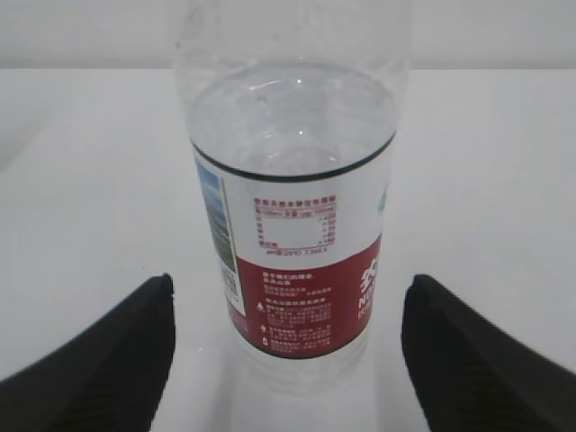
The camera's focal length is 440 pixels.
Q: Does the spot at (251, 382) or the bottle seen at (301, 226) sit farther from the camera? Return JSON.
A: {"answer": "spot at (251, 382)"}
Q: Does the spot at (110, 154) or the spot at (96, 211) sit farther from the camera? Return JSON.
A: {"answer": "spot at (110, 154)"}
Q: Does the spot at (486, 410) or the spot at (171, 33) sit farther from the camera? Return JSON.
A: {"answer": "spot at (171, 33)"}
Q: Does the spot at (113, 130) or the spot at (402, 212) sit farther from the camera? Return JSON.
A: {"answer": "spot at (113, 130)"}
Q: distance the spot at (96, 211) and the bottle seen at (301, 226)
Use centimeters. Return JSON.
A: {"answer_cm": 20.6}
